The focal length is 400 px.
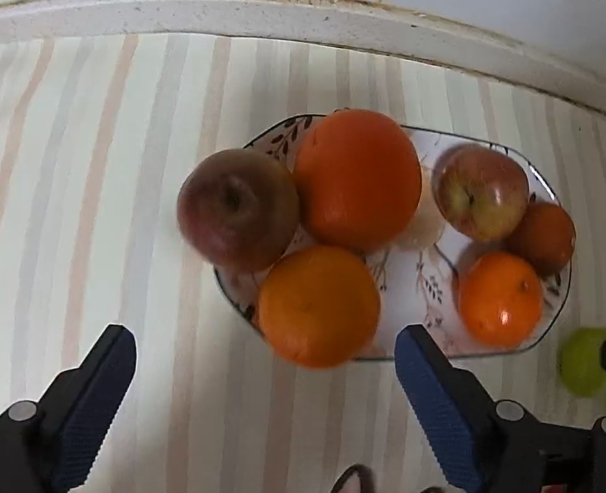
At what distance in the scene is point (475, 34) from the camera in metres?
0.288

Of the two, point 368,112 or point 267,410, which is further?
point 267,410

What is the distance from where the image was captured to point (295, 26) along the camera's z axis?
0.942ft

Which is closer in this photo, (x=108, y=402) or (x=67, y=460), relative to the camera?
(x=67, y=460)

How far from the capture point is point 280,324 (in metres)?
0.193

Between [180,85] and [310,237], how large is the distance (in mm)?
164

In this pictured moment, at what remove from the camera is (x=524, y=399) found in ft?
0.896

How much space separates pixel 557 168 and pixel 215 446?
14.80 inches

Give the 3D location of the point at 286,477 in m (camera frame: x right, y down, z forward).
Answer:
(-0.007, 0.154, 0.235)

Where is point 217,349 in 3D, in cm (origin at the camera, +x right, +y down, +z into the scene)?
(-5.4, 6.7, 24.6)

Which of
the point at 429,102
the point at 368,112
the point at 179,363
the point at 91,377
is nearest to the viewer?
the point at 91,377

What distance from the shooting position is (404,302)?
0.867 ft

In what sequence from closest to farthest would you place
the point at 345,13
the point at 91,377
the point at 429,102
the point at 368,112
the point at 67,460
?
the point at 67,460 < the point at 91,377 < the point at 368,112 < the point at 345,13 < the point at 429,102

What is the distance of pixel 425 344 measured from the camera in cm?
10.7

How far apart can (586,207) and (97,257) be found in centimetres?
43.2

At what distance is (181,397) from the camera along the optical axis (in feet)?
0.773

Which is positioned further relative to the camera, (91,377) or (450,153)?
(450,153)

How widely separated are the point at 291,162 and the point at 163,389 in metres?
0.174

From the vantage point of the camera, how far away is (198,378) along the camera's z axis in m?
0.240

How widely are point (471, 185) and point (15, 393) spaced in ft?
1.114

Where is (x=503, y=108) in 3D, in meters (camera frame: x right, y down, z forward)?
(0.193, -0.125, 0.327)

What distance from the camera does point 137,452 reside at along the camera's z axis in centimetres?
22.2

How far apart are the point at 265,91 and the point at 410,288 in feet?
0.593
